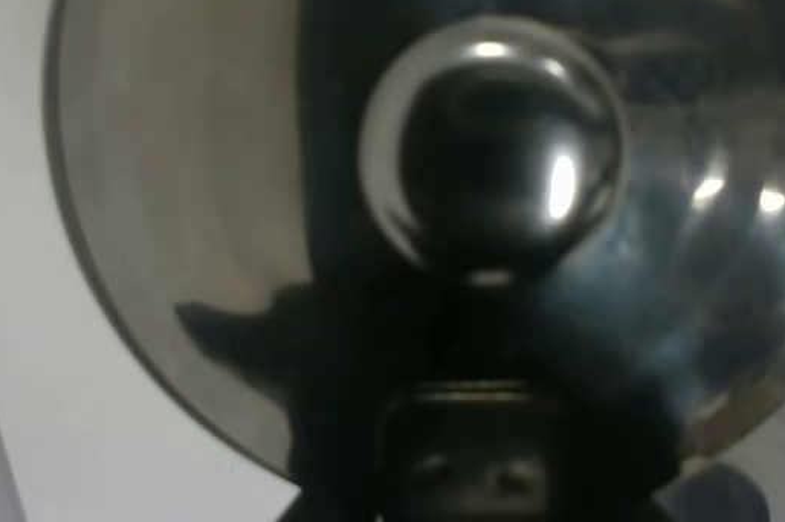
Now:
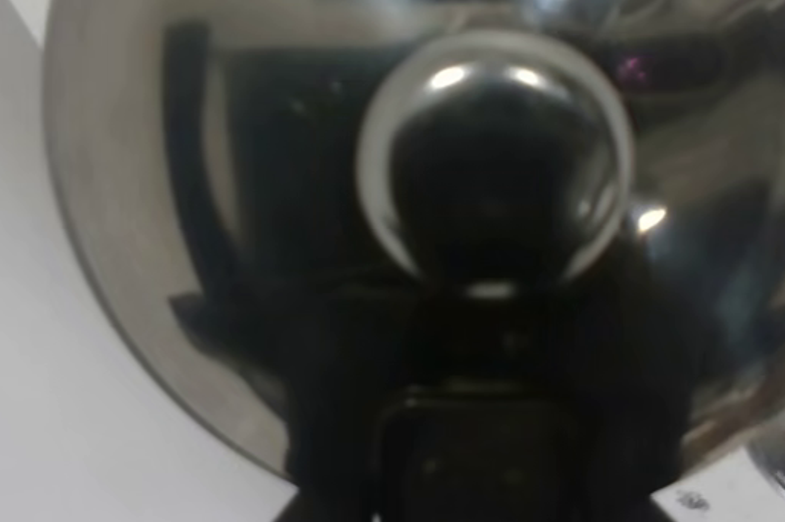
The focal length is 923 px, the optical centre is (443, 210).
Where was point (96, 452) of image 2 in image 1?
out of view
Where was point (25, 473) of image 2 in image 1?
out of view
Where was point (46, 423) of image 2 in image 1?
out of view
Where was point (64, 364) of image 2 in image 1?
out of view
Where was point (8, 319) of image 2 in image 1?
out of view
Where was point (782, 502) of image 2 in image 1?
out of view
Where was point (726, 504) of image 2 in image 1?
out of view
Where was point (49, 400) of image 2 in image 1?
out of view
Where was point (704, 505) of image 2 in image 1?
out of view
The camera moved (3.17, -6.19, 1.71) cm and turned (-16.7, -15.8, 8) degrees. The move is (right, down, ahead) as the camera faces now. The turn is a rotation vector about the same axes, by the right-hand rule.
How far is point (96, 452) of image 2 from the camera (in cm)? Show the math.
In image 1: out of view, so can't triangulate
Estimated depth ≈ 42.5 cm
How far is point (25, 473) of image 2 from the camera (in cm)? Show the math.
In image 1: out of view, so can't triangulate
Estimated depth ≈ 39.8 cm
